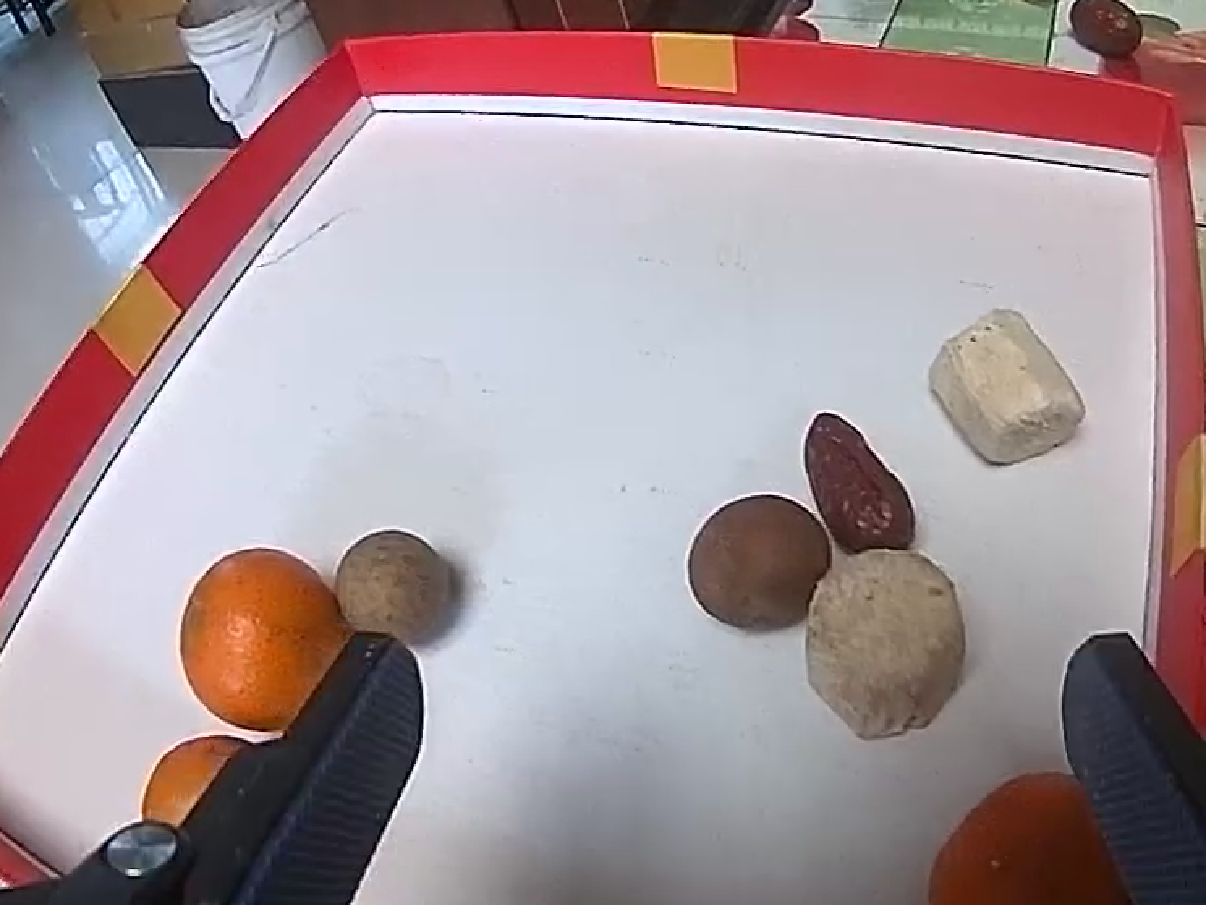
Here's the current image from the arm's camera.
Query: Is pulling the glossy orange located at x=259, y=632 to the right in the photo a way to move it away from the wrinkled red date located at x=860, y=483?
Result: No
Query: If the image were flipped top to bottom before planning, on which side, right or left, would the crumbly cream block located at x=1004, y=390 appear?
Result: Right
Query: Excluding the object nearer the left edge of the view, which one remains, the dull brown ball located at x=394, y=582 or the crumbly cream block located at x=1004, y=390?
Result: The crumbly cream block
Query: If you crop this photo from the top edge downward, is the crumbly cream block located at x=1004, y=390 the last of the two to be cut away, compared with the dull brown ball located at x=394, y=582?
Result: No
